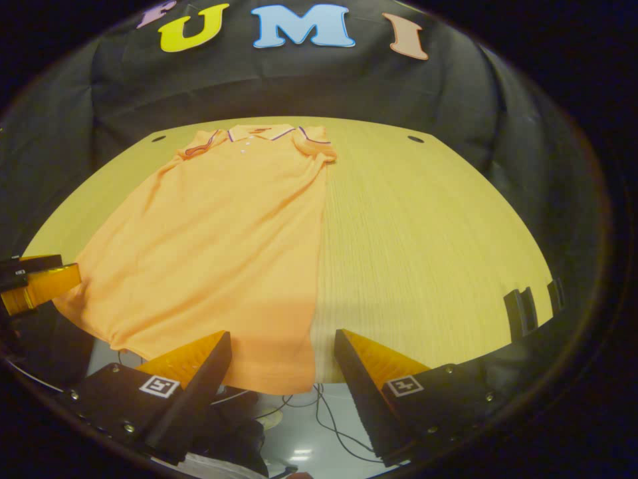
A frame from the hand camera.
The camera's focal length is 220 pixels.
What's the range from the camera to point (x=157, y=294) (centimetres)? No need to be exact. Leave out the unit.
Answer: 15
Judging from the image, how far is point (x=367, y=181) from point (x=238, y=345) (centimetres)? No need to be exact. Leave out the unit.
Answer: 31
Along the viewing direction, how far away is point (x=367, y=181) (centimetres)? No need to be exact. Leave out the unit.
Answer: 33
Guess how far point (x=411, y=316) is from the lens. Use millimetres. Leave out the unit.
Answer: 175
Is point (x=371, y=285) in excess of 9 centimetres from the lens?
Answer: yes
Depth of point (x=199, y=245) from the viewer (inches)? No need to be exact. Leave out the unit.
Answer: 8
